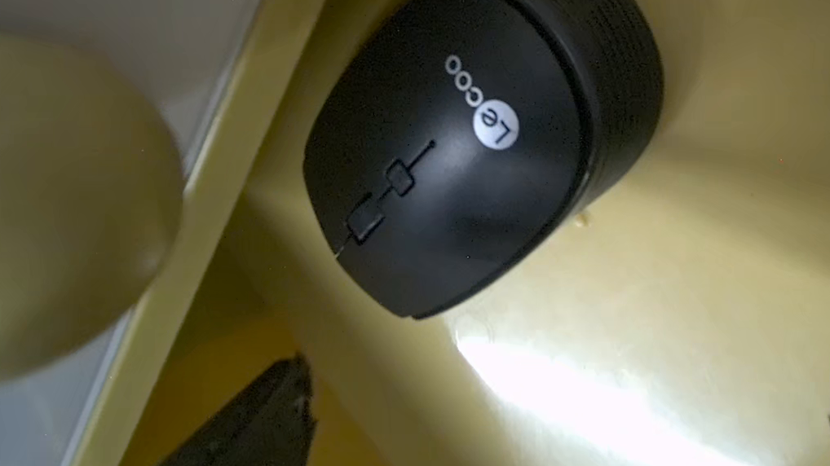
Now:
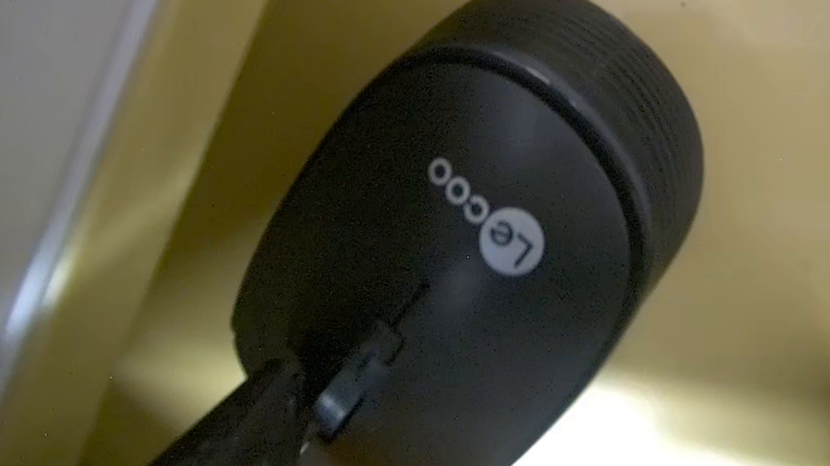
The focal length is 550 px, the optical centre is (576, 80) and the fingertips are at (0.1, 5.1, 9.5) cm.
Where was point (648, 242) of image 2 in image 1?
[595, 142]
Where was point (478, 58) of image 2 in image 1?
out of view
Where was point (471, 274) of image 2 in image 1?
[465, 142]
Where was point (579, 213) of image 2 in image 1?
[546, 113]
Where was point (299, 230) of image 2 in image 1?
[353, 92]
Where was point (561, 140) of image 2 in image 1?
[541, 57]
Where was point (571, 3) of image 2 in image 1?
out of view
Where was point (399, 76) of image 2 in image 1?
out of view
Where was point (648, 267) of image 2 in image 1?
[595, 161]
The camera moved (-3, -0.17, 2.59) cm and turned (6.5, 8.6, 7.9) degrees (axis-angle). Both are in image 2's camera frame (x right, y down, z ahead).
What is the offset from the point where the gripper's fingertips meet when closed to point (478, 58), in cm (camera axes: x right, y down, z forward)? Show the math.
In image 1: out of view, so can't triangulate
Depth by eye ≈ 9.0 cm
Right of the camera = (x - centre x) × depth / focal length = (478 - 576) × 9.0 / 550 = -1.6 cm
Down from the camera = (y - centre y) × depth / focal length = (58 - 80) × 9.0 / 550 = -0.4 cm
Offset = (right, down, depth) - fingertips = (-1.6, -0.4, 9.0) - (0.1, 5.1, 9.5) = (-1.7, -5.5, -0.5) cm
Would closing now pinch that exact spot? no
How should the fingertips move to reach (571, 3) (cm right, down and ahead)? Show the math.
In image 1: out of view, so can't triangulate
Depth by eye ≈ 10.2 cm
Right of the camera = (x - centre x) × depth / focal length = (571 - 576) × 10.2 / 550 = -0.1 cm
Down from the camera = (y - centre y) × depth / focal length = (3 - 80) × 10.2 / 550 = -1.4 cm
Offset = (right, down, depth) - fingertips = (-0.1, -1.4, 10.2) - (0.1, 5.1, 9.5) = (-0.2, -6.5, 0.7) cm
Would closing now pinch that exact spot? no
